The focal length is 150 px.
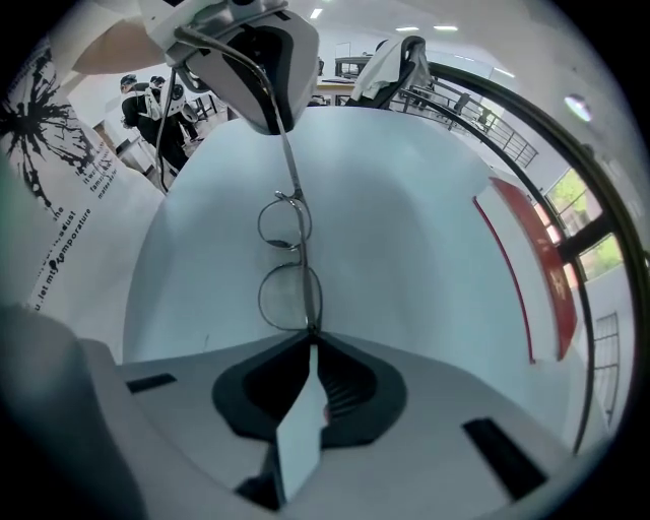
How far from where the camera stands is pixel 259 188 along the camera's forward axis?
19.0cm

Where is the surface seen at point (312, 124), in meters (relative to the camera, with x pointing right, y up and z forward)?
(-0.014, 0.310, 0.290)

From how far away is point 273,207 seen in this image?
17.3 centimetres

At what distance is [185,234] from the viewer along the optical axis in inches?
6.36

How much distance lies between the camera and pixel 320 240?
0.154 m

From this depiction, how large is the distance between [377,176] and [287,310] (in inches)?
8.27

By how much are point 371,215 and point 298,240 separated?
8.7 centimetres

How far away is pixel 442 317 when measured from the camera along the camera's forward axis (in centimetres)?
11.7

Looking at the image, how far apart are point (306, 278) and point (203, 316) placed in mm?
107

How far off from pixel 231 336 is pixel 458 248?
26.1cm

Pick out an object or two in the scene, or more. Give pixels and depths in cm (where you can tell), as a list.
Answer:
- glasses (304, 274)
- lenses (289, 298): 13.0 cm

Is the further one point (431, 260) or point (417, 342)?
point (431, 260)

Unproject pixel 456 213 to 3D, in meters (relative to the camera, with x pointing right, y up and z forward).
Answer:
(0.197, 0.063, 0.171)

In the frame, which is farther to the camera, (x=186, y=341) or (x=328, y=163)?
(x=328, y=163)

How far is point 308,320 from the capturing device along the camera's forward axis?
128mm

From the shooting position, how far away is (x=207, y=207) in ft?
0.587

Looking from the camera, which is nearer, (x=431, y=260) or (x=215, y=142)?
(x=431, y=260)

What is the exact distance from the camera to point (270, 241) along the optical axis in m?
0.153
